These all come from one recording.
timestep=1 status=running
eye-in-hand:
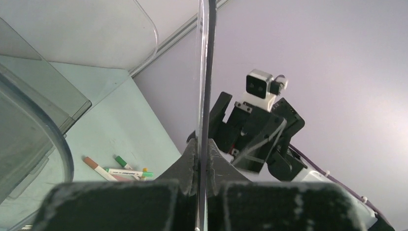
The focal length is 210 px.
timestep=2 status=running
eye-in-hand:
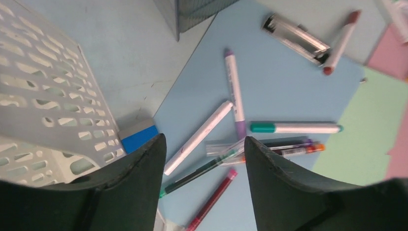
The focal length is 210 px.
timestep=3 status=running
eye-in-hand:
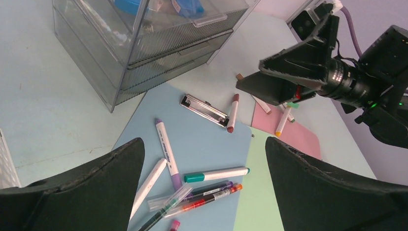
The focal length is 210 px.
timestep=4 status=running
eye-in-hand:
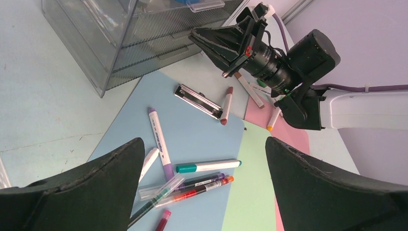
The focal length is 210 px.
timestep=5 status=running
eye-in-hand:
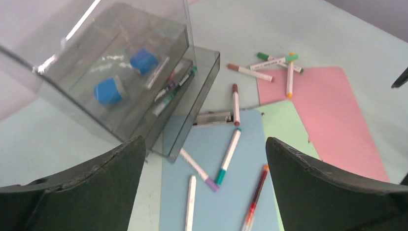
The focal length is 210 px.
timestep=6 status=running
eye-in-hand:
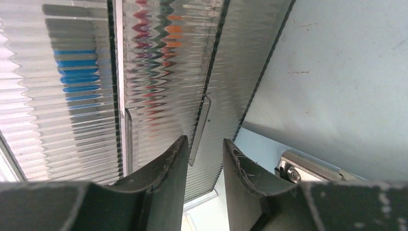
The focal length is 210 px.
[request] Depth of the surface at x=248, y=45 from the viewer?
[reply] roughly 137 mm
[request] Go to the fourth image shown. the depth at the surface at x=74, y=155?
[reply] roughly 266 mm
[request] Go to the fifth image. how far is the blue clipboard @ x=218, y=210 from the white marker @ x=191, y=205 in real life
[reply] roughly 52 mm
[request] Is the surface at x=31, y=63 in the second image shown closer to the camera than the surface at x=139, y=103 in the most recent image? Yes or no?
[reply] no
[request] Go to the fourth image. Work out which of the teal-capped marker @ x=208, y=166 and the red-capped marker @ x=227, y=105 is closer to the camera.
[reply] the teal-capped marker
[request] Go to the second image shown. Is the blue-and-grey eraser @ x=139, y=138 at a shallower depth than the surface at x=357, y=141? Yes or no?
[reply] yes
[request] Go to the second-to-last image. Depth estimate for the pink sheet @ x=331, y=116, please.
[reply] roughly 462 mm
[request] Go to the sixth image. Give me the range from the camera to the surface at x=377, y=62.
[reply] roughly 100 mm
